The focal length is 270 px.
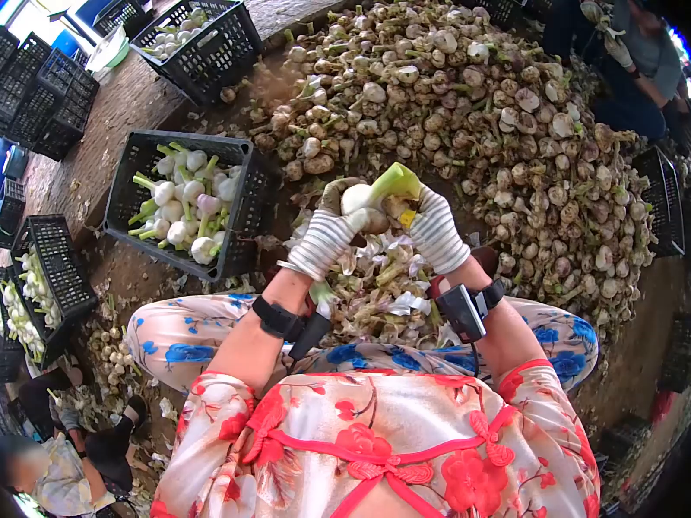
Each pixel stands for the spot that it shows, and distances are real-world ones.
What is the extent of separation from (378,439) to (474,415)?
0.089 metres

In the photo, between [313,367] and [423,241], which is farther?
[313,367]

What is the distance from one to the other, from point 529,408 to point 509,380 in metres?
0.069

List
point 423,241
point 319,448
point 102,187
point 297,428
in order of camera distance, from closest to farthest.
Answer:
1. point 319,448
2. point 297,428
3. point 423,241
4. point 102,187

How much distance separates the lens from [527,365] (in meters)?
0.254

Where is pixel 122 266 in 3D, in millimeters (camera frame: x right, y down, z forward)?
(-782, 38, 694)

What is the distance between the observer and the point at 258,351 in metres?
0.293

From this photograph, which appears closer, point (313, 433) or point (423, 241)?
point (313, 433)

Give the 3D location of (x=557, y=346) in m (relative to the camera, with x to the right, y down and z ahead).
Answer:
(0.339, 0.142, 0.305)

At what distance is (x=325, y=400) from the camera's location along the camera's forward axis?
8.30 inches

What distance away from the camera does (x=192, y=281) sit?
0.695 m

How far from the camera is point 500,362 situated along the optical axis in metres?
0.287

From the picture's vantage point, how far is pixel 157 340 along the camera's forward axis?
0.290m

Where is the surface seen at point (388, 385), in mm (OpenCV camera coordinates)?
(43, 123, 236)

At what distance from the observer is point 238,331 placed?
0.294 meters

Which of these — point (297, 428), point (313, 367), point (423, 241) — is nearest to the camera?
point (297, 428)

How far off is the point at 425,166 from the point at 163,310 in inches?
26.77

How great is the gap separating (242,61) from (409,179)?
712 millimetres

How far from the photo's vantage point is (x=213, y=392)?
0.803 feet

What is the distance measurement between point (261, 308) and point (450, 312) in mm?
221

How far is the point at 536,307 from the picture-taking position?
392 mm

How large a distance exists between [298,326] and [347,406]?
14.2cm
